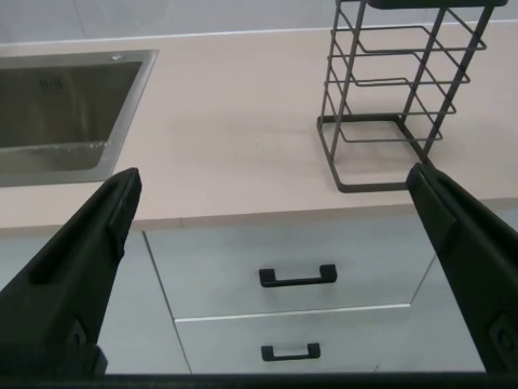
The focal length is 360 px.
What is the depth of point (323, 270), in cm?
44.8
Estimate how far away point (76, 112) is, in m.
0.708
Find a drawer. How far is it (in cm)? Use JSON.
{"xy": [210, 259], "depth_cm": 41.2}
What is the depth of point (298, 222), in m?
0.381
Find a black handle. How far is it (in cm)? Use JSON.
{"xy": [328, 269], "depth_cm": 44.7}
